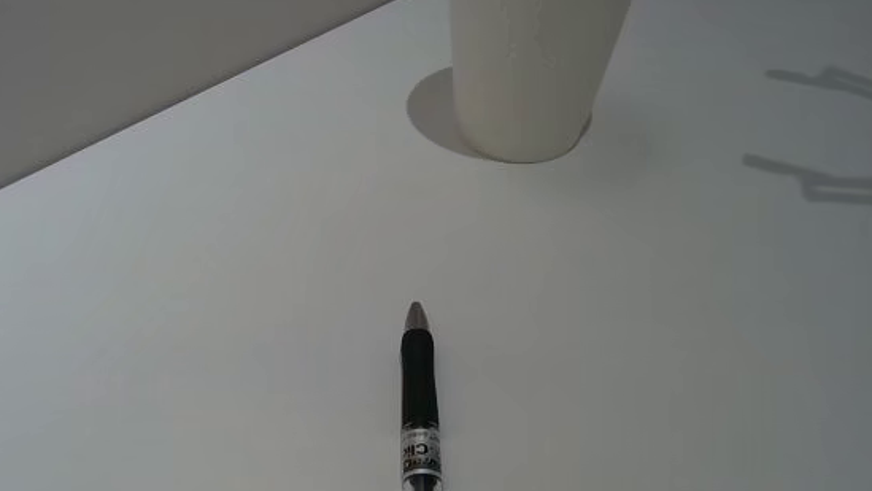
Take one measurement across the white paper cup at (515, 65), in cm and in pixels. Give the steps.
Actual size ~ 6.5 cm
Opposite edges: (453, 65), (607, 65)
Size in the image = 607 - 453 = 154 px
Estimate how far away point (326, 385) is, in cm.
21.1
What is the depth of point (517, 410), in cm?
20.9
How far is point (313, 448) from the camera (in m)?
0.20
